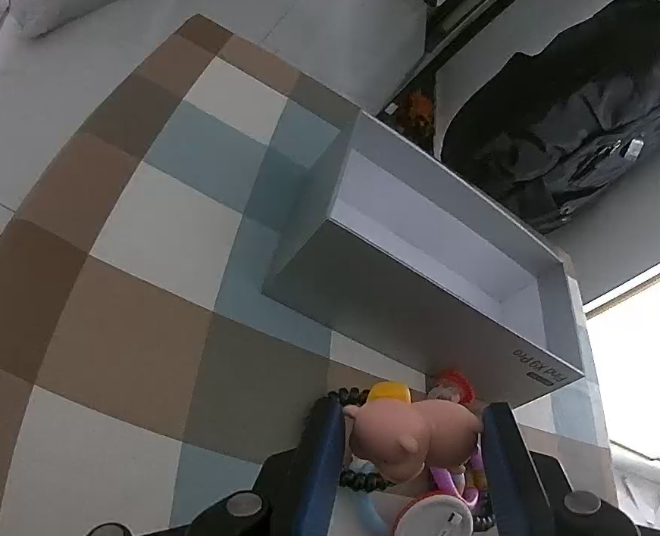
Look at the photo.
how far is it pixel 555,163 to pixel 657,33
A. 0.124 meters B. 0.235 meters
B.
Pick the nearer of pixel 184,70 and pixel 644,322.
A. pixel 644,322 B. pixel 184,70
B.
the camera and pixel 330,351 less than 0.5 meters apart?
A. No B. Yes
B.
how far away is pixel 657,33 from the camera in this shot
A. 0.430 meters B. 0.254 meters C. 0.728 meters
A.
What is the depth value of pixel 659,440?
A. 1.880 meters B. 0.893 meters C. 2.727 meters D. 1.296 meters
B.
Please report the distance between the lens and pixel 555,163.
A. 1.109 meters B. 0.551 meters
B.
